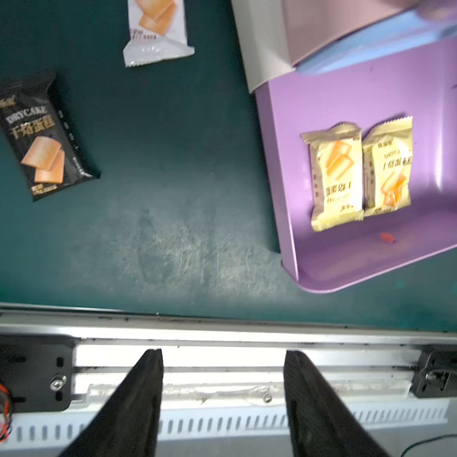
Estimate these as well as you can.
range to the purple drawer at 428,83 from gripper tips (inches): 11.8
the white packet at 158,42 z-depth (inches): 7.8
Cam view up-or-down from the gripper's centerline for the white packet at 158,42: up
the white packet at 158,42 left/right from fingers (inches): 2.0 to the left
